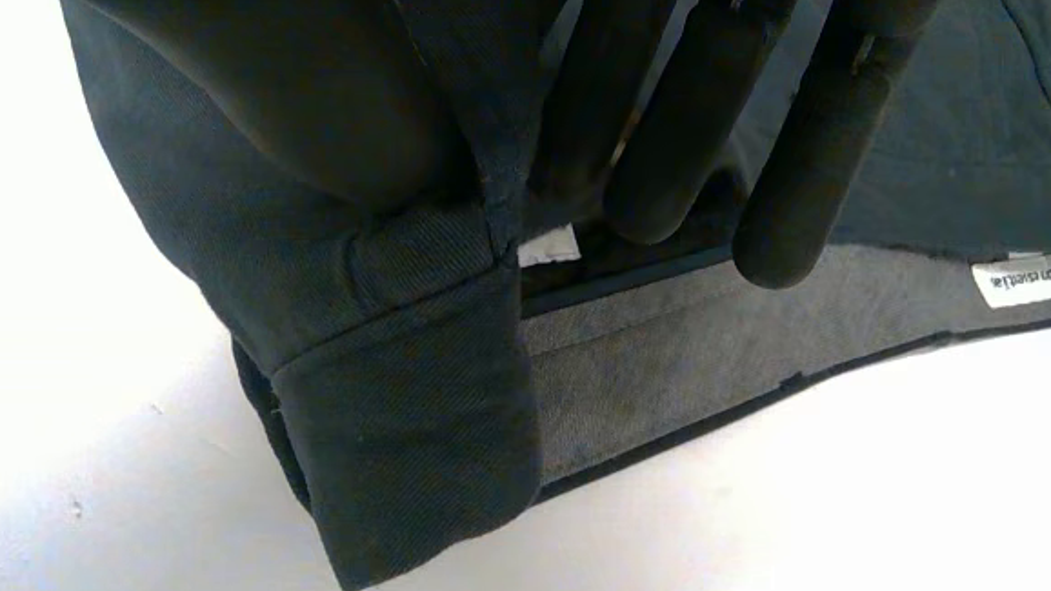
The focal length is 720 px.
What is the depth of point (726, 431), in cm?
20.7
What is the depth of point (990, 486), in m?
0.235
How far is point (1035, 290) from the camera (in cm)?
27.7
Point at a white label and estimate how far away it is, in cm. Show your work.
Position in the image: (1040, 279)
Opposite edges: (1042, 254), (1049, 299)
Size in pixels = √((1049 − 1042)² + (299 − 254)²) = 46 px
True size ≈ 1.8 cm
Depth = focal length × true size ÷ size in pixels = 720 × 1.8 ÷ 46 = 28.2 cm
